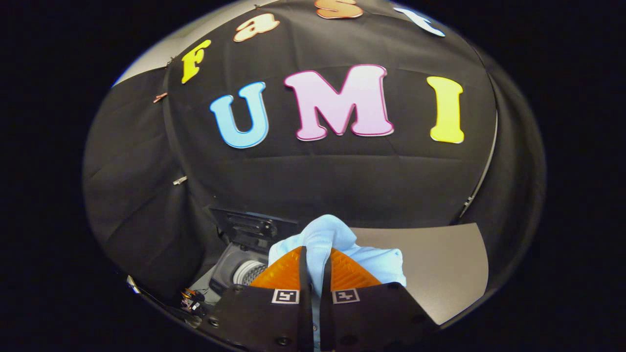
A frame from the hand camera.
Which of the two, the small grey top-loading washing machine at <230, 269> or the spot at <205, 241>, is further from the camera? the spot at <205, 241>
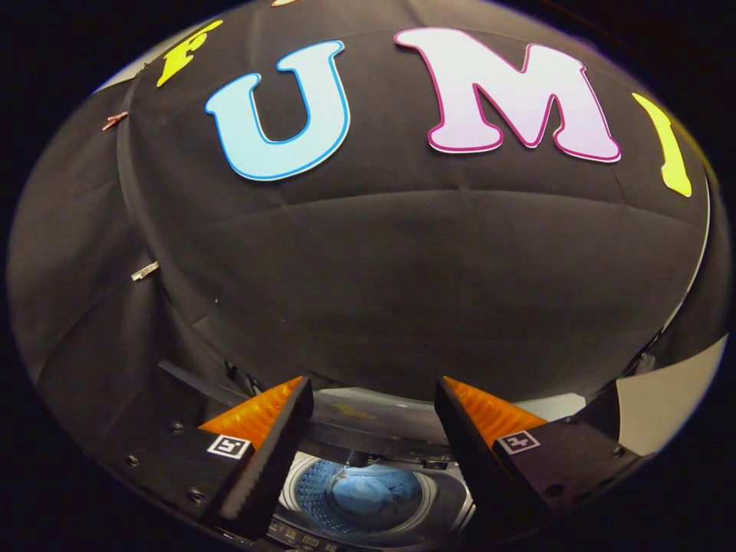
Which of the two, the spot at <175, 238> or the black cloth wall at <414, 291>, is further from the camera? the spot at <175, 238>
